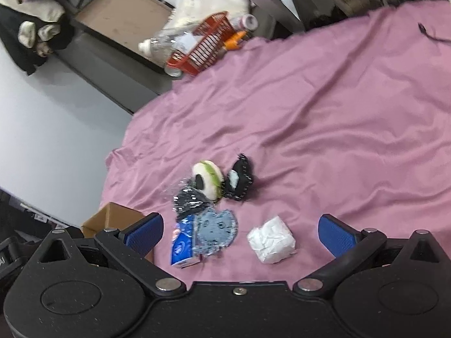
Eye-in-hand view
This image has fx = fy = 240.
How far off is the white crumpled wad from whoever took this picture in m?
I'd say 0.231 meters.
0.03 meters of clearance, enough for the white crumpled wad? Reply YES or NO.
NO
